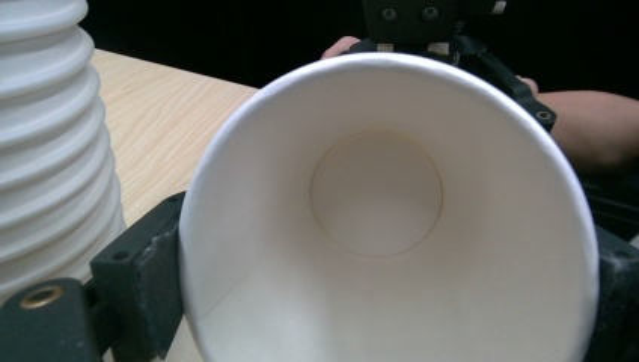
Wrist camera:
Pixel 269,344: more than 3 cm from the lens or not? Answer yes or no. Yes.
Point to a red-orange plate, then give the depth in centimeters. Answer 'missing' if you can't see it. missing
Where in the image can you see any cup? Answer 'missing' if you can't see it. 377,187
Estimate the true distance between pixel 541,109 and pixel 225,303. 14.5 cm.
